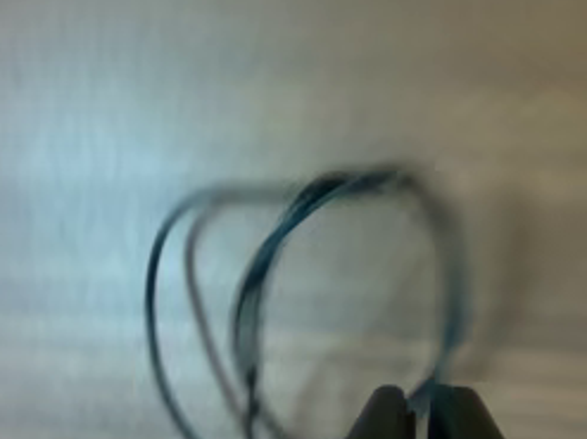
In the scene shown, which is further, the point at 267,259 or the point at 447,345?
the point at 267,259

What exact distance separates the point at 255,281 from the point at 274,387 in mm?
40

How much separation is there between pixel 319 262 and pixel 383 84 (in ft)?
0.235

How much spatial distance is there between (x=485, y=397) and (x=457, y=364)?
0.015 metres

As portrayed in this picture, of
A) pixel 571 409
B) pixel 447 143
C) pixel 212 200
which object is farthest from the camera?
pixel 212 200

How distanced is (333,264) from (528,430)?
9.1 centimetres

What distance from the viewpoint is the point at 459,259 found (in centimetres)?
27.6

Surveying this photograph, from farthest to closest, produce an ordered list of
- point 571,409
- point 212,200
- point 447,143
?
point 212,200 > point 447,143 > point 571,409

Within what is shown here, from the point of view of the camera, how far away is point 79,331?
323 mm

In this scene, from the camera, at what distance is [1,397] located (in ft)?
1.087

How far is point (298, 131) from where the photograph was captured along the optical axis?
0.300 m

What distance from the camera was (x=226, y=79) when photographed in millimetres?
312

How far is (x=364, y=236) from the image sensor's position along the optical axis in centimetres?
28.9

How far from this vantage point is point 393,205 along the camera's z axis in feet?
0.938

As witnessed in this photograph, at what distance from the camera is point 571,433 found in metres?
0.259

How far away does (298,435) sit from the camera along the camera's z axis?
0.291 metres

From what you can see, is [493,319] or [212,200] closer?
[493,319]

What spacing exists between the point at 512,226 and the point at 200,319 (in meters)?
0.123

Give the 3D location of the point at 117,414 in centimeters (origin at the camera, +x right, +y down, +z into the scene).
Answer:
(-6.4, 7.3, 31.5)

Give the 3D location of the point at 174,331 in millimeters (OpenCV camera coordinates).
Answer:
(-43, 42, 310)

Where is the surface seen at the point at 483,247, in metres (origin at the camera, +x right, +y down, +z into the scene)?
(0.069, 0.011, 0.274)

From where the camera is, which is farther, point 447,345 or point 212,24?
point 212,24
